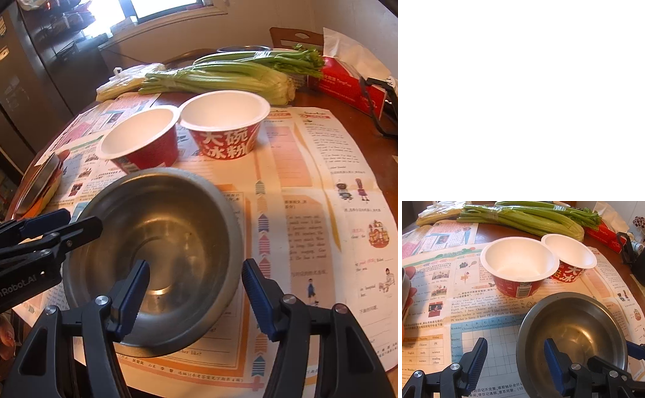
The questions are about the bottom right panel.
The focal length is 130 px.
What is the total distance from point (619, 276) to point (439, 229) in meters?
0.55

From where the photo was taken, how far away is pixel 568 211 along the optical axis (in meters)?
0.33

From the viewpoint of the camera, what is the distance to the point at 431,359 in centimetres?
12.5

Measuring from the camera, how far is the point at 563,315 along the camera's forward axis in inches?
6.32

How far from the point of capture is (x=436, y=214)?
32.6 centimetres

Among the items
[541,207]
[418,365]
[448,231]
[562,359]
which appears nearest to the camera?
[562,359]

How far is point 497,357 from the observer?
5.60 inches

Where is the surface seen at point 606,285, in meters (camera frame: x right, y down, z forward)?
(0.186, -0.033, 0.254)

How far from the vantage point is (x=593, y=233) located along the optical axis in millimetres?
392

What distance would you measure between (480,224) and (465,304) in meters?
0.31

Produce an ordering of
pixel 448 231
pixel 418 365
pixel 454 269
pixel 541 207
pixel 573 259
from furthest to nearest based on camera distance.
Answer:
pixel 541 207 → pixel 448 231 → pixel 573 259 → pixel 454 269 → pixel 418 365

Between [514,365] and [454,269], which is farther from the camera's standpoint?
[454,269]

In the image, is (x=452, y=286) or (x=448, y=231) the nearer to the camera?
(x=452, y=286)

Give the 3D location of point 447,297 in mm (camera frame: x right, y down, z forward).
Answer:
(-119, -5, 183)

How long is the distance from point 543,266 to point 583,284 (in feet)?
0.31

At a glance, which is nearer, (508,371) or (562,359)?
(562,359)

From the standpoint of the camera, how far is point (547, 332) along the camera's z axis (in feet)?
0.51

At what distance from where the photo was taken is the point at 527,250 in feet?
0.71

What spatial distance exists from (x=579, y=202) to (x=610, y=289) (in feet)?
3.91

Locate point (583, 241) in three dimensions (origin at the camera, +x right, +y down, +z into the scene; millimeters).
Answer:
(198, -192, 374)

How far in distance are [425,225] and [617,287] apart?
25.49 inches

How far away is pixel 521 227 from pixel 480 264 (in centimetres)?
17.9

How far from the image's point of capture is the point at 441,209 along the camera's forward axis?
33.7 cm
